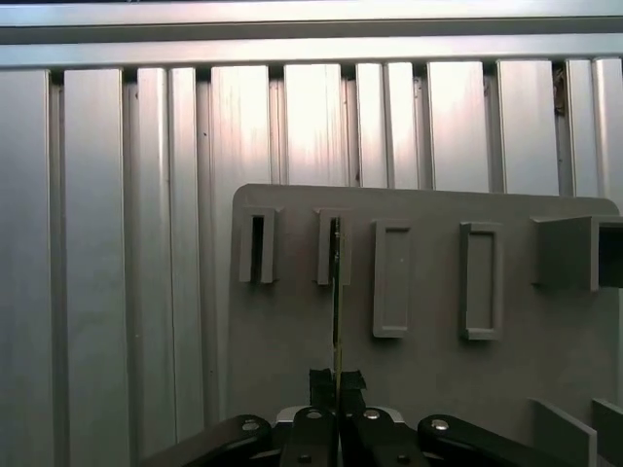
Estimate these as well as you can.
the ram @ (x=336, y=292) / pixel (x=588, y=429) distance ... 13.0 centimeters
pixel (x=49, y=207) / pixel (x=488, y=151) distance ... 24.2 centimeters
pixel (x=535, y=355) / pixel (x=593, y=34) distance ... 18.2 centimeters
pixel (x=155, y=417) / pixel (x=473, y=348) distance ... 17.2 centimeters
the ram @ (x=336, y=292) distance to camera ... 15.9 centimeters
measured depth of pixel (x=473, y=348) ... 20.1 centimeters
